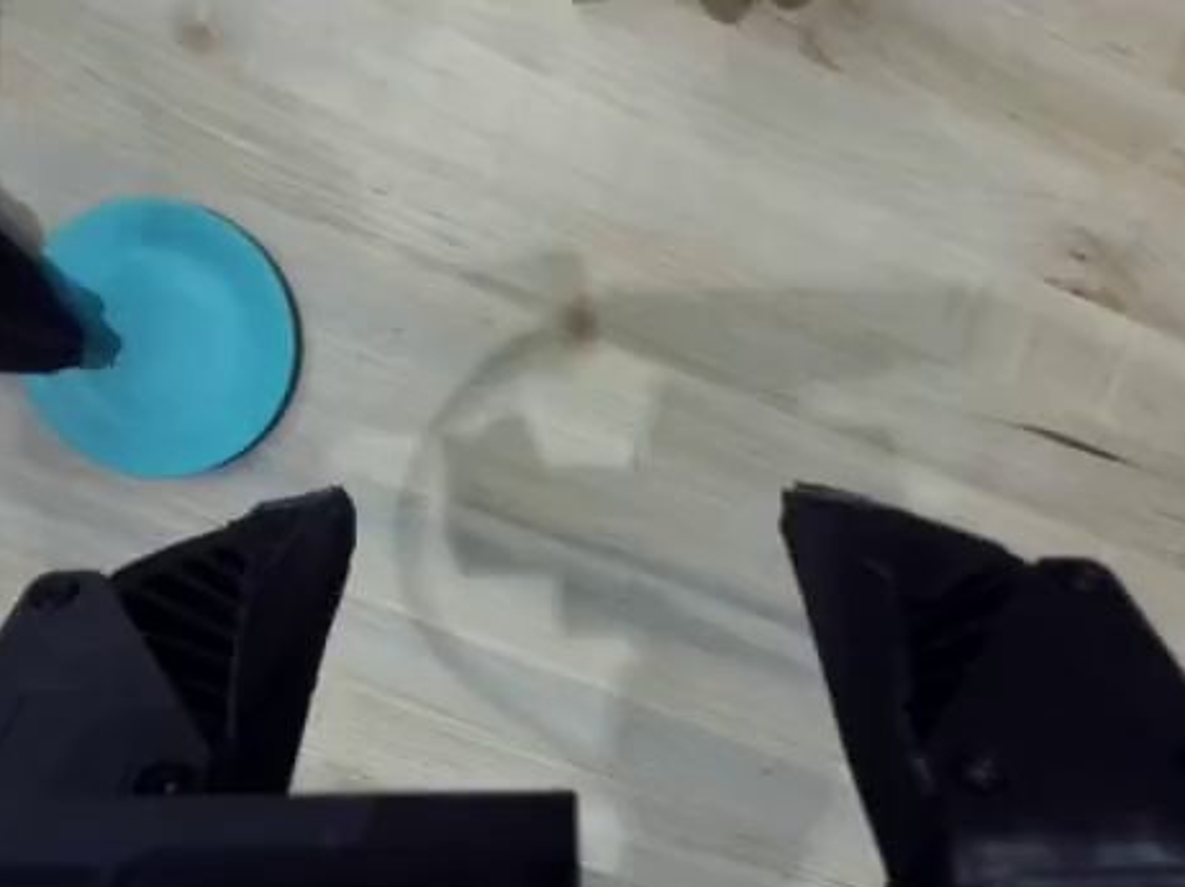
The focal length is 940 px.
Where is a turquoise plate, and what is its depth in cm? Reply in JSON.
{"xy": [170, 334], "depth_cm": 39.2}
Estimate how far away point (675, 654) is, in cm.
41.8
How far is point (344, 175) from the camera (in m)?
0.388
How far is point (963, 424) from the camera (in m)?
0.406
